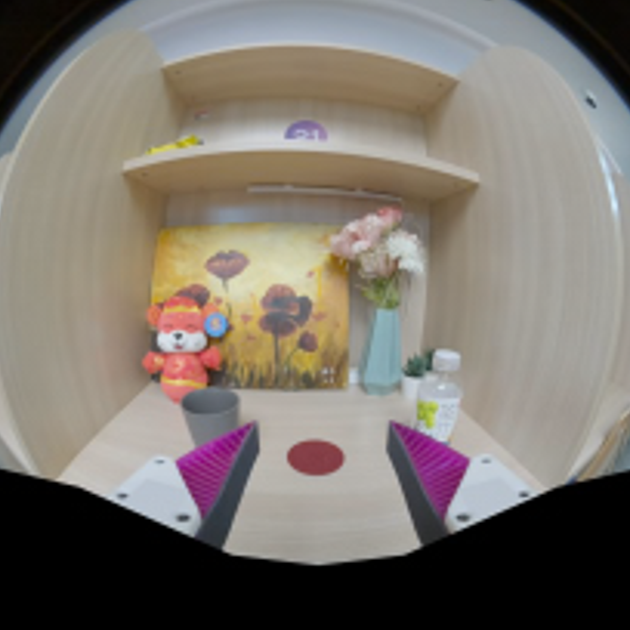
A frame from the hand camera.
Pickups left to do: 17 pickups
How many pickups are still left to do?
17 pickups

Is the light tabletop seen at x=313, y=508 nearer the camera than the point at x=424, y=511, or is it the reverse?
the point at x=424, y=511

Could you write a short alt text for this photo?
A two-fingered gripper reaches into a pale wooden cubicle decorated with a flower painting, a plush toy and a vase of flowers.

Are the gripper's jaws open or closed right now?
The jaws are open, with nothing held between them.

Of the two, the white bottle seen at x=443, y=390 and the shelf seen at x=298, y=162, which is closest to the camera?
the white bottle

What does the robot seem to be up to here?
Perhaps moving an item on the tabletop

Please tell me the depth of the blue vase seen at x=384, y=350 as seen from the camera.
roughly 57.3 centimeters

